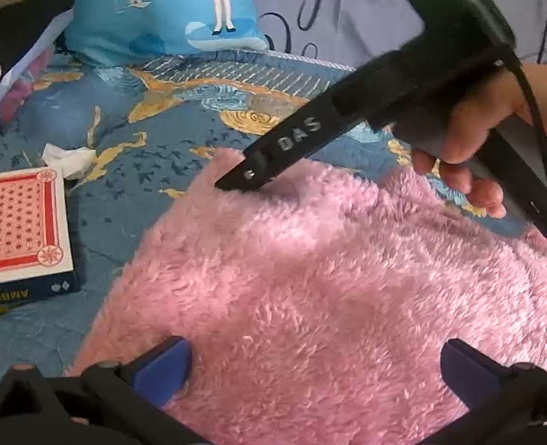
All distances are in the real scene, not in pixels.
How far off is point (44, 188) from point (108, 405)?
25.3cm

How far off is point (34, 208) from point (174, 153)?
14.7cm

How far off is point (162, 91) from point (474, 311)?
47.9cm

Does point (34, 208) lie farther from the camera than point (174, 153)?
nope

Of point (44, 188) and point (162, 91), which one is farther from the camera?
point (162, 91)

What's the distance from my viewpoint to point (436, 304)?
19.0cm

